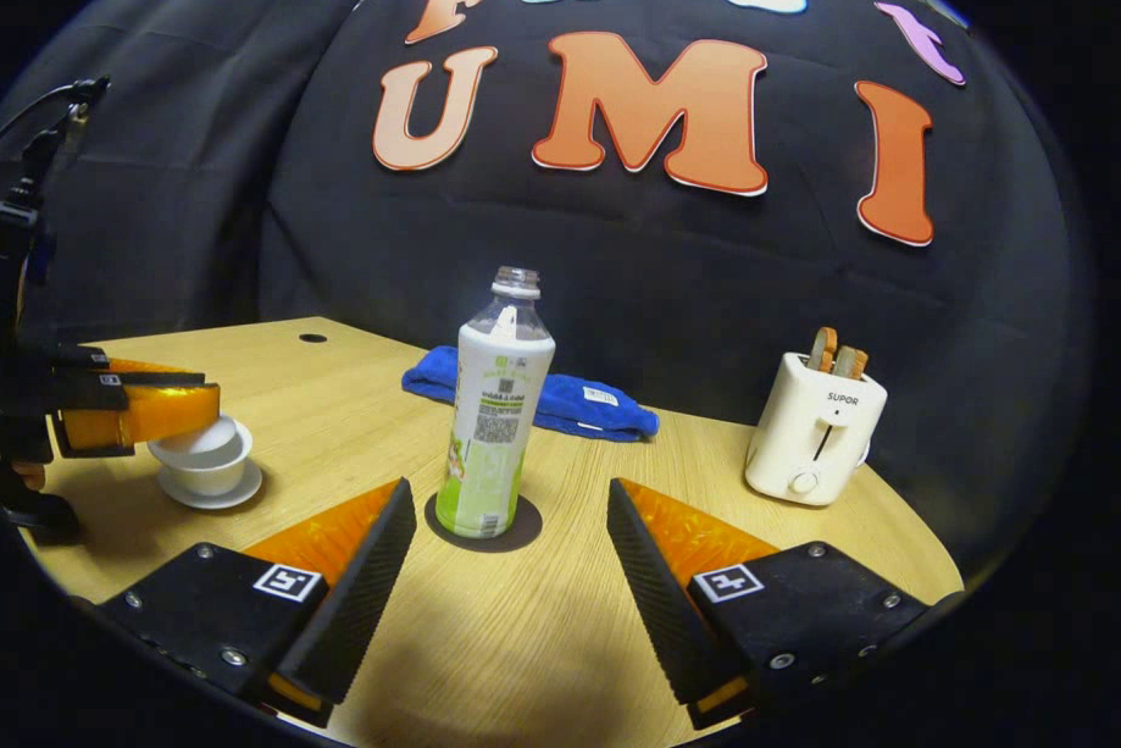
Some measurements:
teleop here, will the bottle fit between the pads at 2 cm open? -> No
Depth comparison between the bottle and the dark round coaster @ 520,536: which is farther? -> The dark round coaster
